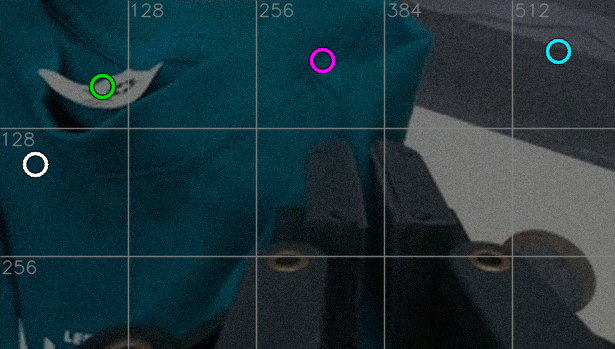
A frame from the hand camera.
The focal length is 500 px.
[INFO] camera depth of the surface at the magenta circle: 121 mm
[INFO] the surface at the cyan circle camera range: 1384 mm
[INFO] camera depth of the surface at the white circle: 158 mm
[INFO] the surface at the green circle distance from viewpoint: 149 mm
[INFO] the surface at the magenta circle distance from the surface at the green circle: 71 mm
